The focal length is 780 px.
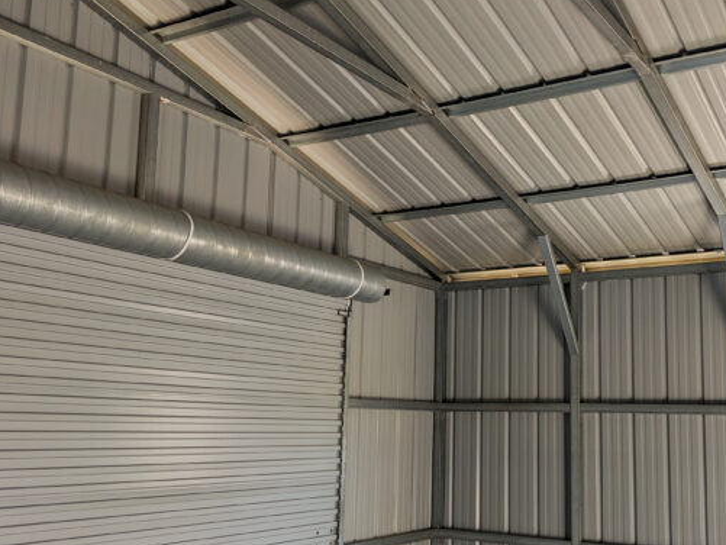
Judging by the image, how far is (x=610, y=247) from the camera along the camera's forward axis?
763 cm

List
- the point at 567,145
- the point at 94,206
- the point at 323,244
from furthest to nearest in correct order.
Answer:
the point at 323,244 → the point at 567,145 → the point at 94,206

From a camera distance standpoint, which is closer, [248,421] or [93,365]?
[93,365]

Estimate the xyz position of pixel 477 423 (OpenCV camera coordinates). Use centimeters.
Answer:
(127, 168, 848)

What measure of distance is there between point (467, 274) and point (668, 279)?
233cm

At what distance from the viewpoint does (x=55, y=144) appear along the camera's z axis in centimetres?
545

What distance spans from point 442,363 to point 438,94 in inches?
143

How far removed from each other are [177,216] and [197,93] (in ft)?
4.15

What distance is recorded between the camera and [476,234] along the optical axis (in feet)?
26.0

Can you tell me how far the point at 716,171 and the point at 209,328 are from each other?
14.0ft

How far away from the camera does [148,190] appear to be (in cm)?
598

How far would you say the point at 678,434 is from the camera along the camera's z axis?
721 centimetres

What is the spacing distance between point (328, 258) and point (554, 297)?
255 centimetres

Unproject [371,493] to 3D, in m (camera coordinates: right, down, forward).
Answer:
(0.09, 2.22, 7.72)

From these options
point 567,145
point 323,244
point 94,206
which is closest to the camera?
point 94,206

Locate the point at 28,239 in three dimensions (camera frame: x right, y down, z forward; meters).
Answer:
(-2.08, -0.20, 5.11)

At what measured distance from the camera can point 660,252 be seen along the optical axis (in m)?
7.55

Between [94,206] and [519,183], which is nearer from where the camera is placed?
[94,206]

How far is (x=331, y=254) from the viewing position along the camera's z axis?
7.18 m

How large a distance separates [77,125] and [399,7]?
234cm

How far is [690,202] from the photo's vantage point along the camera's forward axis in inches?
260

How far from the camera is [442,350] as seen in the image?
29.0ft

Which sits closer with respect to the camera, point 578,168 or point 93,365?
point 93,365
